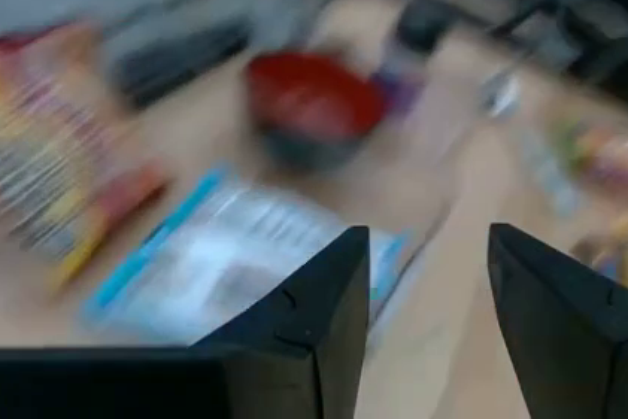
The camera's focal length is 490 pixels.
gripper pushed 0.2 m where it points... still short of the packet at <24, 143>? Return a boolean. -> false
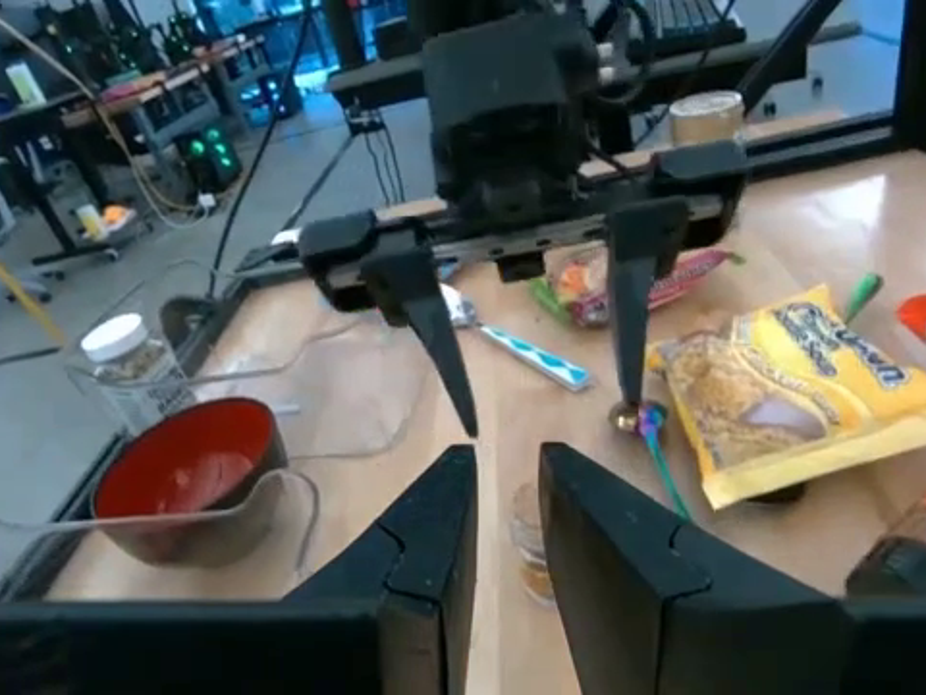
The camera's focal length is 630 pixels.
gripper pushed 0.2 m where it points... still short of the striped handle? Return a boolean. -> true
